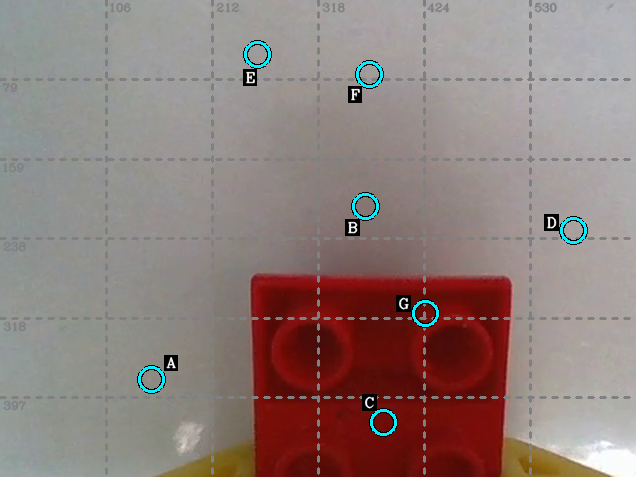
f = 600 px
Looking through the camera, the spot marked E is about 0.10 meters away.
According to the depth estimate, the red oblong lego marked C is 0.07 meters from the camera.
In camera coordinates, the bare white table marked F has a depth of 0.10 meters.
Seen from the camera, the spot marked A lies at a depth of 0.11 meters.
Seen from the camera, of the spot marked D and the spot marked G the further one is the spot marked D.
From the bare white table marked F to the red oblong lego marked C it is 0.05 meters.
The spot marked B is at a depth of 0.10 meters.
